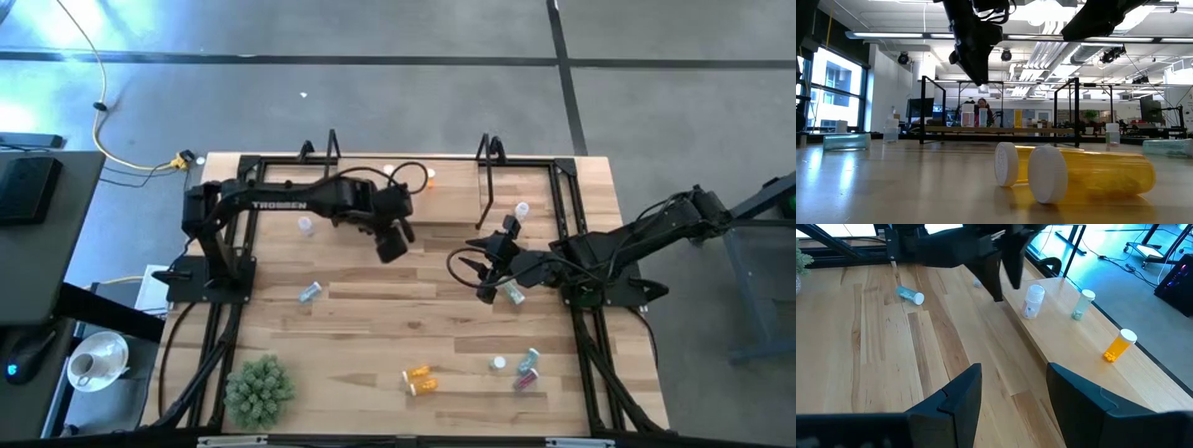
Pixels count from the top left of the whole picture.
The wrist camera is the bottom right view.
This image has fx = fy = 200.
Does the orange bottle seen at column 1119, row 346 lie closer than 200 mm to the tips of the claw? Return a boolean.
False
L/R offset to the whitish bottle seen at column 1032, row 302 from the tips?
Right 54 mm.
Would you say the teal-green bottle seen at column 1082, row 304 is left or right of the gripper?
Right.
